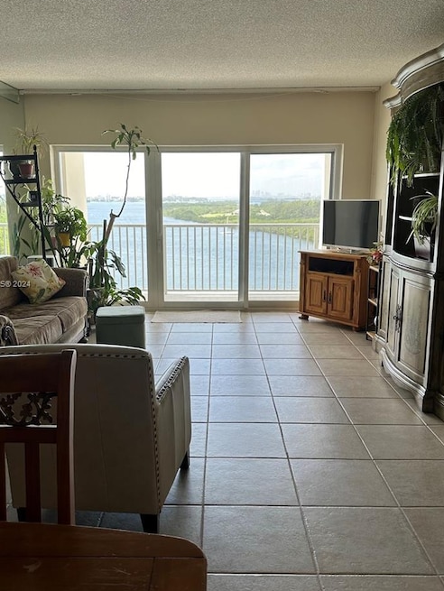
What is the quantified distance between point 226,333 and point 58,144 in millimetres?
2953

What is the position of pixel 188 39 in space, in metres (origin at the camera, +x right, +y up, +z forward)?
(-0.24, 1.85, 3.59)

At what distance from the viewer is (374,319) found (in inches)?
201

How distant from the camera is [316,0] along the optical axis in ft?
9.48

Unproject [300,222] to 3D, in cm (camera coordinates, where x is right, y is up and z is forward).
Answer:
(95, 90, 620)

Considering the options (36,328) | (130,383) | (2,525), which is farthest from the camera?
(36,328)

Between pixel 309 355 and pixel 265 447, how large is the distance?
1.74 meters

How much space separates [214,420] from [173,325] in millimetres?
2380

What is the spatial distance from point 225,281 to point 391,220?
267 centimetres

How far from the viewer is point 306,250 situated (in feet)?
18.8

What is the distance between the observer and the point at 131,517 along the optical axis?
2.25 m

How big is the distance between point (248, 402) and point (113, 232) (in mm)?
3507

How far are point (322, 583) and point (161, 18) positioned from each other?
3174 millimetres

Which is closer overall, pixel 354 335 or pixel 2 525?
pixel 2 525

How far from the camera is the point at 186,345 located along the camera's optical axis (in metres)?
4.75

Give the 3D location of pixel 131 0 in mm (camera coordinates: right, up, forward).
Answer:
(-522, 1697, 2844)

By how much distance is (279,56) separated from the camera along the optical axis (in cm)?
409

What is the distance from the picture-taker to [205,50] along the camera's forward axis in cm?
388

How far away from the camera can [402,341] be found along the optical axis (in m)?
3.67

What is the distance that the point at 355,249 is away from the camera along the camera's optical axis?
17.4 feet

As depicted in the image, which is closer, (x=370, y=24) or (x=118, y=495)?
(x=118, y=495)

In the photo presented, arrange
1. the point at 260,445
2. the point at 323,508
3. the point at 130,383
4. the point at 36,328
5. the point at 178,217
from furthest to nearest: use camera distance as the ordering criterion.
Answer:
the point at 178,217
the point at 36,328
the point at 260,445
the point at 323,508
the point at 130,383

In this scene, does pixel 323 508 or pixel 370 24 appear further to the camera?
pixel 370 24
